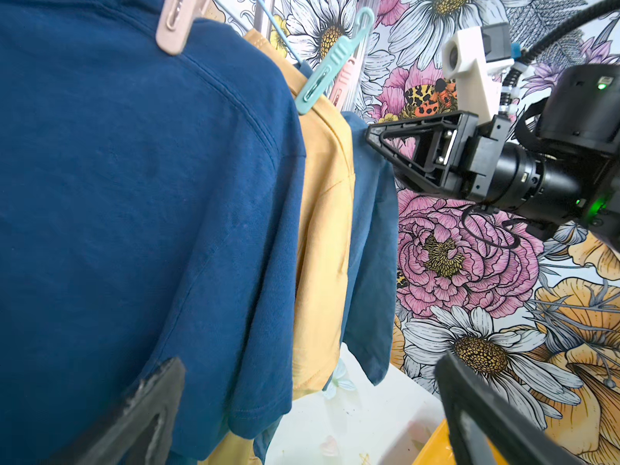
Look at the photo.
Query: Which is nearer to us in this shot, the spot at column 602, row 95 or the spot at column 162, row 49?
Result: The spot at column 602, row 95 and the spot at column 162, row 49 differ in depth, and the closer of them is the spot at column 162, row 49.
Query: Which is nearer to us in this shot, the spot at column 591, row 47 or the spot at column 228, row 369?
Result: The spot at column 591, row 47 and the spot at column 228, row 369 differ in depth, and the closer of them is the spot at column 228, row 369.
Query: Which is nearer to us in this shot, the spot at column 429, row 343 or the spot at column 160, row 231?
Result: The spot at column 429, row 343 and the spot at column 160, row 231 differ in depth, and the closer of them is the spot at column 160, row 231.
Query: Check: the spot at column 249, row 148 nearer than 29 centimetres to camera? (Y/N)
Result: Y
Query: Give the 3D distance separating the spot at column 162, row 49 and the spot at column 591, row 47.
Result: The distance from the spot at column 162, row 49 to the spot at column 591, row 47 is 67.6 centimetres.
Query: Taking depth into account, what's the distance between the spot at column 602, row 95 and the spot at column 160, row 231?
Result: The straight-line distance between the spot at column 602, row 95 and the spot at column 160, row 231 is 34.6 centimetres.
